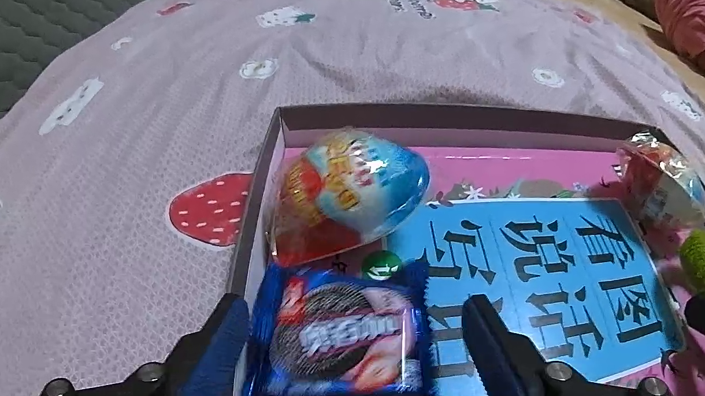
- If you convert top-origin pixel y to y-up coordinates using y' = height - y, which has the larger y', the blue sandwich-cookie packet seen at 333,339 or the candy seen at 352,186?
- the candy
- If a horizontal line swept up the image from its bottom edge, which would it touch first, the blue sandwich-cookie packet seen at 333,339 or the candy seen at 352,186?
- the blue sandwich-cookie packet
